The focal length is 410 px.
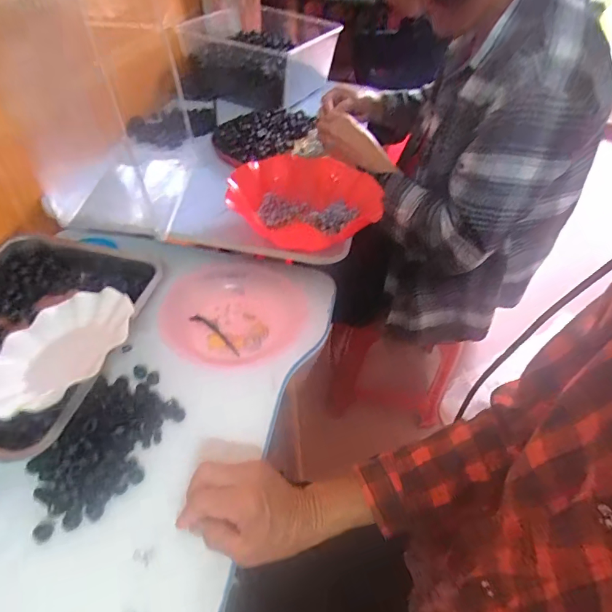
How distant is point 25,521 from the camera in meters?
0.39

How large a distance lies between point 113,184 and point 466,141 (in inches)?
23.22

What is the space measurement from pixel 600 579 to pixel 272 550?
0.832ft

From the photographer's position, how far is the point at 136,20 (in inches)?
42.68

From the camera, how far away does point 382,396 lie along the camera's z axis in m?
1.14

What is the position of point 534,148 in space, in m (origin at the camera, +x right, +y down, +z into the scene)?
(0.312, -0.215, 0.561)

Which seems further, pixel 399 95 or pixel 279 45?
pixel 279 45

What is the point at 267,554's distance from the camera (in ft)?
1.22

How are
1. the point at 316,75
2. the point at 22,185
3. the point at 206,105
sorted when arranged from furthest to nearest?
the point at 316,75, the point at 206,105, the point at 22,185

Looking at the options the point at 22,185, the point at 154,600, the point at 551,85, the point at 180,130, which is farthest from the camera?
the point at 180,130

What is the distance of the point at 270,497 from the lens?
15.04 inches

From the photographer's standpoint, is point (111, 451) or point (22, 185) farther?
point (22, 185)

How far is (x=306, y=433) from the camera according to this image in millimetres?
1114

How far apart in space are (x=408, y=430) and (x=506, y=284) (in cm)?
58.3

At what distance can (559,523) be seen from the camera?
247mm

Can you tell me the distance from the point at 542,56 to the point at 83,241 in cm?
68.8

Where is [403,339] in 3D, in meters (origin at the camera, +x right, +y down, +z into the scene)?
(0.204, 0.070, 0.863)

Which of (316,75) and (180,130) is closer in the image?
(180,130)

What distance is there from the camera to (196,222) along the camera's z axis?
2.826 feet

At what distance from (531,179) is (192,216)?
61.6 centimetres

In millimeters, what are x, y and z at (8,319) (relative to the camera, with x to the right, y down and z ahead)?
(-399, 19, 553)

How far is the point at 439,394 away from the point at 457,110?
2.613 feet

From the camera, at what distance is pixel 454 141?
648 mm
